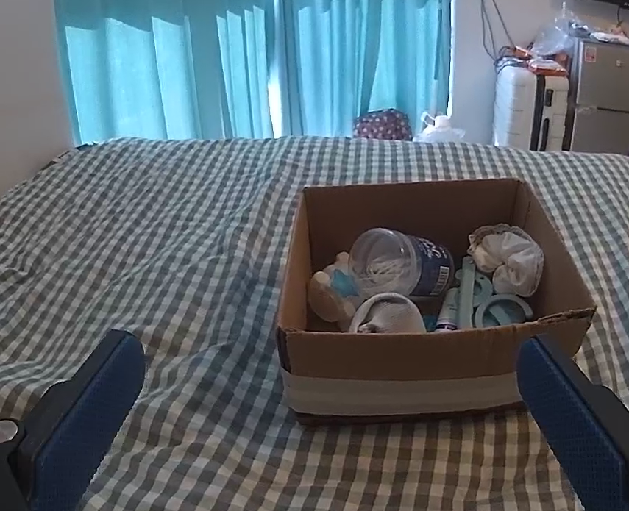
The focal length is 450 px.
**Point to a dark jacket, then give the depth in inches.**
Not in view.

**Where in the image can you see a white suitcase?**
(517,104)

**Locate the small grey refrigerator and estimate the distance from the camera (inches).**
(613,93), 63.5 in

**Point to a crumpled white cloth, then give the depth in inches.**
(510,255), 14.8 in

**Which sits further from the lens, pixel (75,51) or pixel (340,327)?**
pixel (75,51)

